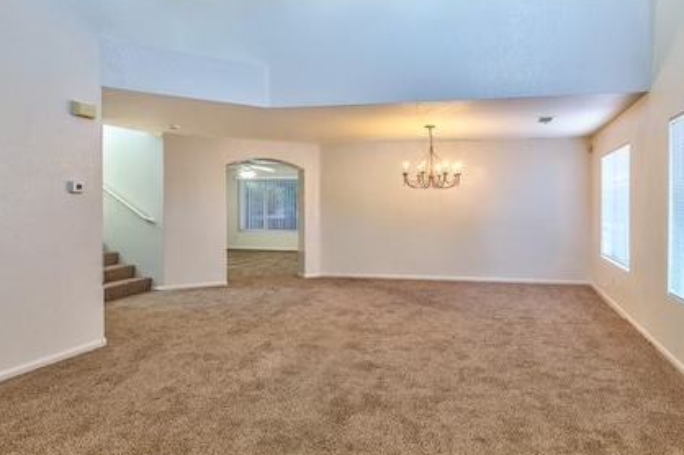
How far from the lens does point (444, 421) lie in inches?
110

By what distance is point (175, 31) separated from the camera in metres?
4.83

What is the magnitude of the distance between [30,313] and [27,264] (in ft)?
1.26

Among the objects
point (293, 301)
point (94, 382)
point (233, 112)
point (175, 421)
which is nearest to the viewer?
point (175, 421)

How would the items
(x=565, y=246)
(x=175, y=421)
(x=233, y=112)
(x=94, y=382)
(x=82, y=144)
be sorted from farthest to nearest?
1. (x=565, y=246)
2. (x=233, y=112)
3. (x=82, y=144)
4. (x=94, y=382)
5. (x=175, y=421)

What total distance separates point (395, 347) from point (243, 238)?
30.4 ft

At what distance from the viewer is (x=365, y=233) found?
8279 mm

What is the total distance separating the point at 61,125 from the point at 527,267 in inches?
262

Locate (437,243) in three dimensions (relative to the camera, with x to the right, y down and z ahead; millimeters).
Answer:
(1586, 255, 7992)

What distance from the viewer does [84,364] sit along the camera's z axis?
380 cm

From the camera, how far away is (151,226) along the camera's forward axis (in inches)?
279

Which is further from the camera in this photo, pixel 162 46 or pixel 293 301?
pixel 293 301

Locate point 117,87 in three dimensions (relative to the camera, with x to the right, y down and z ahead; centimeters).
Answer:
(-202, -126, 428)

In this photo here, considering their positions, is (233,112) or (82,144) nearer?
(82,144)

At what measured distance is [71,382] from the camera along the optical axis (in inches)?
134

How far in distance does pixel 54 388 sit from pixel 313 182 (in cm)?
558

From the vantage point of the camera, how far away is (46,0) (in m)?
3.68

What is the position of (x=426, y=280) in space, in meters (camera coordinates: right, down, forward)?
(1.38, 0.87, 7.93)

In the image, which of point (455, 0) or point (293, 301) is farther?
point (293, 301)

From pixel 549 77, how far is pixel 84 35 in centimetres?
412

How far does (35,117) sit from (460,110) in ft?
13.1

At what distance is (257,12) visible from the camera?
16.0 ft

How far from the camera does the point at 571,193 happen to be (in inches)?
295
